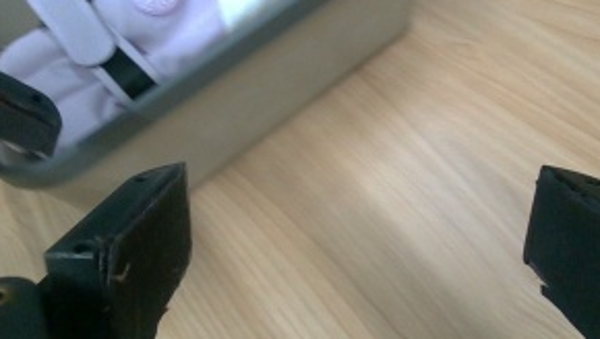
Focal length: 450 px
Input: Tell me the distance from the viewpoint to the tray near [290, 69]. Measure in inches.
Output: From the lens, the tray near [290, 69] is about 9.9 in away.
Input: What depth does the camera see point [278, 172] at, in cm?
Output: Along the camera's viewing axis, point [278, 172] is 27.3 cm out.
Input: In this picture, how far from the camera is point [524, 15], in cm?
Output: The z-distance from the camera to point [524, 15] is 29.4 cm.
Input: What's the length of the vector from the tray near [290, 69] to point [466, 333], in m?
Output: Measured point to point, the tray near [290, 69] and point [466, 333] are 0.164 m apart.
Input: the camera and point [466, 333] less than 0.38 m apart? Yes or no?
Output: yes
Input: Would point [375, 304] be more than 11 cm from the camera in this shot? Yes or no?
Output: yes
